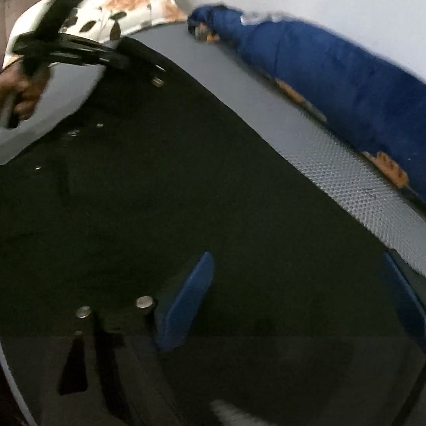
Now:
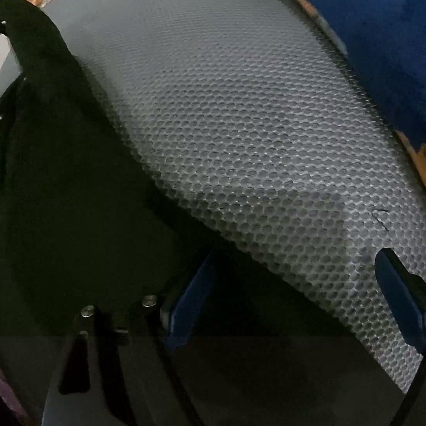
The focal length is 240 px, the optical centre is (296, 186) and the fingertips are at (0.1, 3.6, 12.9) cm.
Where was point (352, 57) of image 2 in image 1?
[330, 122]
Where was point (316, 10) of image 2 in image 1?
[304, 98]
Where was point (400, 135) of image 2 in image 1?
[364, 153]
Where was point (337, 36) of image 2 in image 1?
[317, 111]
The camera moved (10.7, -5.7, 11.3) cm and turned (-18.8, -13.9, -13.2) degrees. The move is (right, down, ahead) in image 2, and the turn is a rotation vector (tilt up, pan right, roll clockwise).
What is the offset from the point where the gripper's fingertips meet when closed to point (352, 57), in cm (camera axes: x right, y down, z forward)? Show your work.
In image 1: (330, 122)
Lens distortion: too large to triangulate
Depth: about 15.3 cm
Right of the camera: about 4.1 cm
Down from the camera: about -9.4 cm
Offset = (right, down, depth) - fingertips = (4.1, -9.4, 15.3) - (0.1, 3.6, 12.9) = (4.0, -13.0, 2.4) cm
Between the fingers? no
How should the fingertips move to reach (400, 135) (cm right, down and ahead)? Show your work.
In image 1: (364, 153)
Lens distortion: too large to triangulate
Depth: about 14.6 cm
Right of the camera: about 6.9 cm
Down from the camera: about -3.4 cm
Offset = (right, down, depth) - fingertips = (6.9, -3.4, 14.6) - (0.1, 3.6, 12.9) = (6.8, -7.0, 1.7) cm
Between the fingers? no
